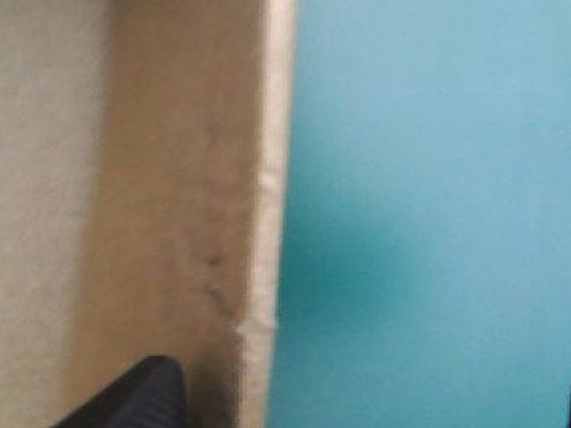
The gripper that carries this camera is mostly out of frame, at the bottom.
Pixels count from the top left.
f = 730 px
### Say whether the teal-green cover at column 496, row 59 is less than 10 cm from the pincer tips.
no

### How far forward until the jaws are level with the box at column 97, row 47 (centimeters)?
9.7 cm

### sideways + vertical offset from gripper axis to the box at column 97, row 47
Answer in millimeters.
left by 75 mm / up by 47 mm

